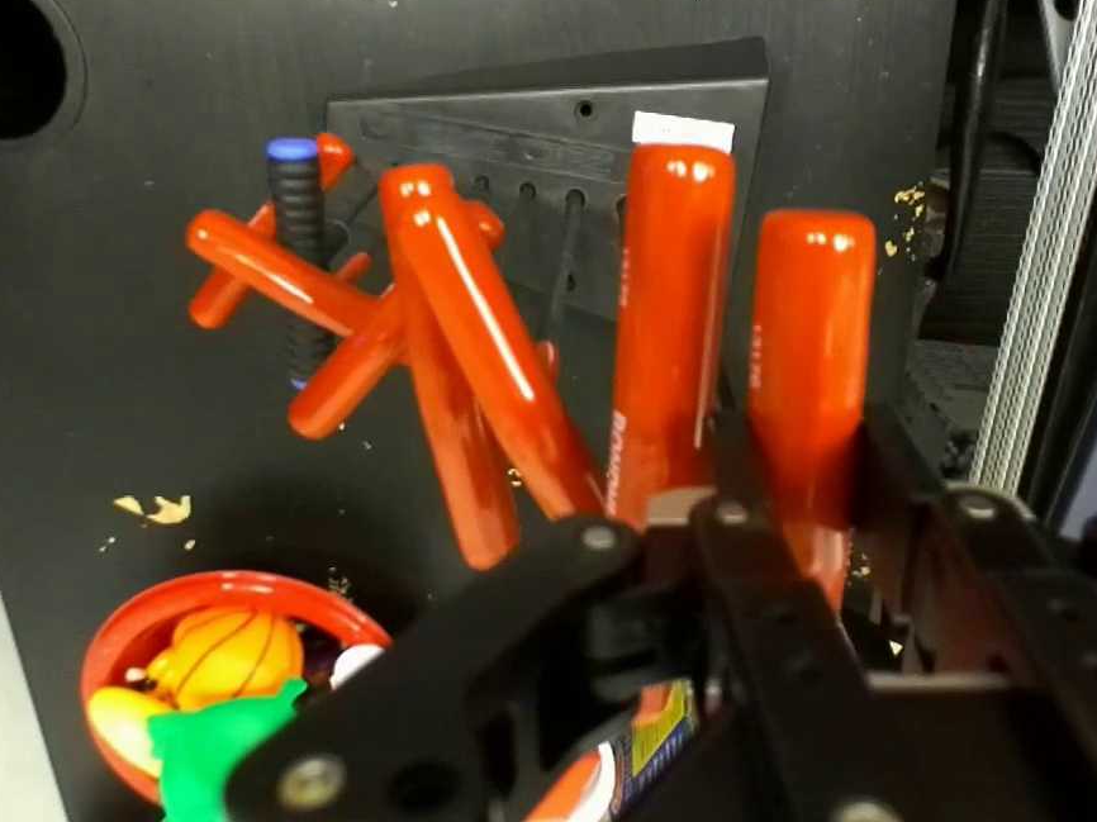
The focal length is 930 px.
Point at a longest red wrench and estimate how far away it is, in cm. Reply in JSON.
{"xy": [812, 327], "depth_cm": 15.4}
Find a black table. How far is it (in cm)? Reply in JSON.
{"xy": [127, 23], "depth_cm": 40.9}
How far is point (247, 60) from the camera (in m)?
0.417
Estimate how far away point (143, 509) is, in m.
0.508
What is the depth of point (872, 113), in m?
0.435
